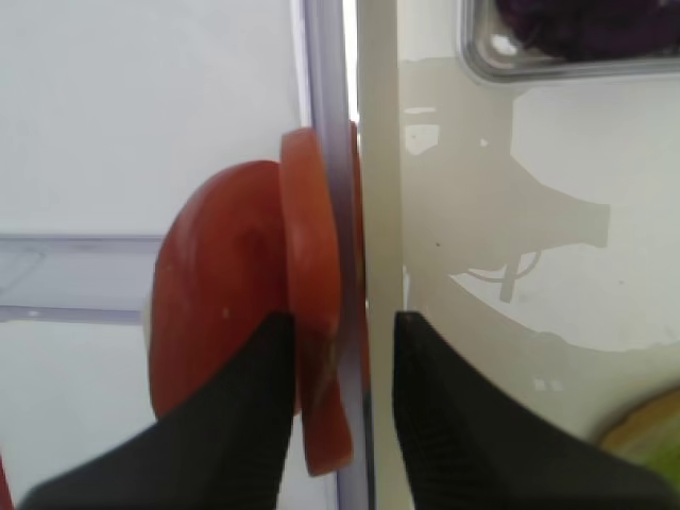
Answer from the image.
What's the distance to pixel <268, 114> from the camera position? Measure in mm. Roughly is fine. Answer: 170 mm
What's the distance to pixel <421, 221> from the camera position? Measure in mm. Roughly is fine. Answer: 166 mm
What's the distance to pixel <287, 333> from the camera position? Measure in mm. Roughly is fine. Answer: 107 mm
What's the distance to pixel <479, 378> from the camera position? Measure in mm. Roughly is fine. Answer: 87 mm
